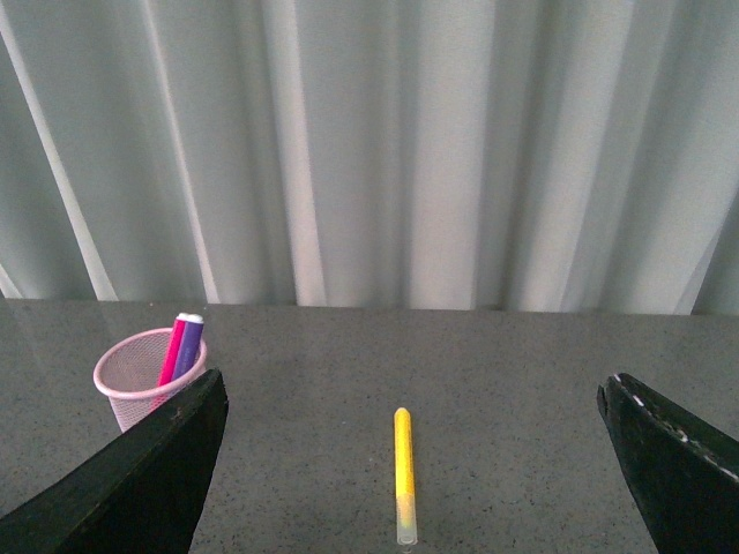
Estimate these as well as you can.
<question>Determine the distance from the yellow marker at (x=403, y=473) to the spot at pixel (x=460, y=124). In cm, please.</question>
<answer>around 38 cm</answer>
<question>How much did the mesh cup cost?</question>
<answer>The photo can't tell that.</answer>
<question>Could you estimate how far the spot at pixel (x=126, y=100) is from the camera? In cm, please.</question>
<answer>around 57 cm</answer>
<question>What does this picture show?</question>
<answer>Two black gripper fingers reach over a dark grey surface with a yellow marker lying on it and a pink mesh cup holding other markers, in front of a pale grey curtain.</answer>
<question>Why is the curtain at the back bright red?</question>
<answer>The curtain isn't red; it is a pale grey.</answer>
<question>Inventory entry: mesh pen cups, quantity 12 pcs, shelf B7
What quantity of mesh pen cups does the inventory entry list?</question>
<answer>12 pcs</answer>
<question>Find the depth of the yellow marker at (x=403, y=473). In cm, please.</question>
<answer>around 39 cm</answer>
<question>Not the pixel distance, the real one: how far is the spot at pixel (x=86, y=455) from the spot at pixel (x=211, y=413)? In cm, please.</question>
<answer>around 43 cm</answer>
